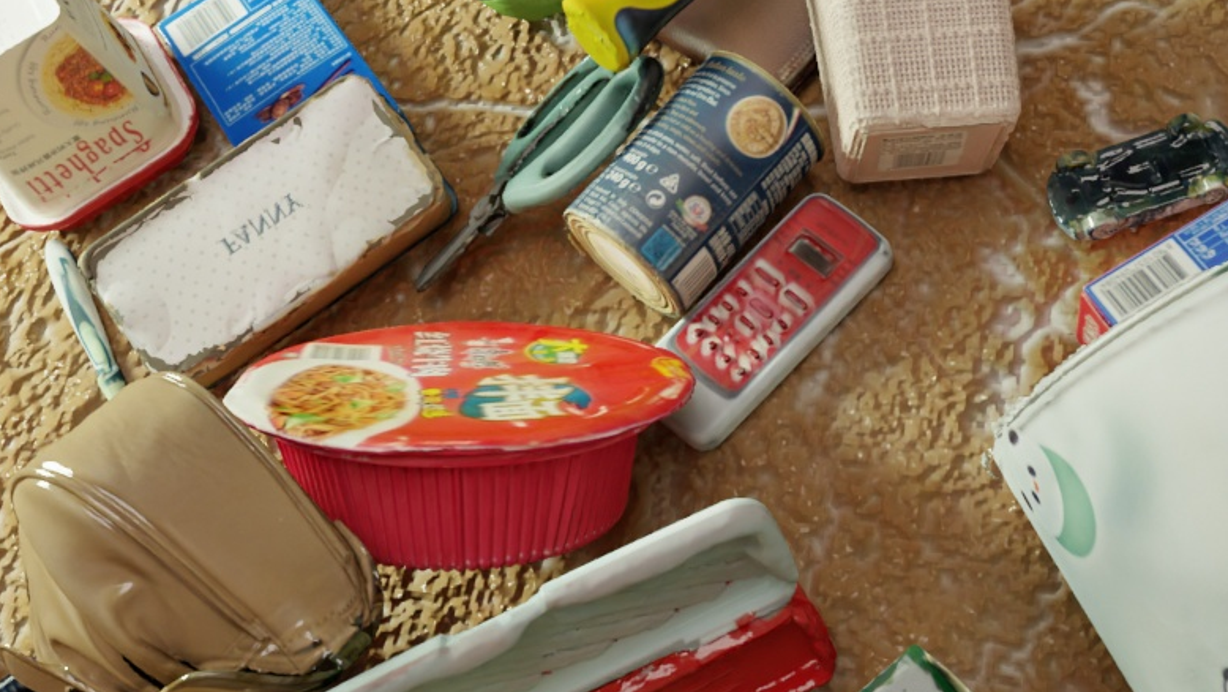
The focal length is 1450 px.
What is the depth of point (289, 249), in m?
0.694
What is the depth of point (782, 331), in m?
0.673
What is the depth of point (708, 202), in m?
0.656
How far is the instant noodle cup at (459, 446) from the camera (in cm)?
61.4
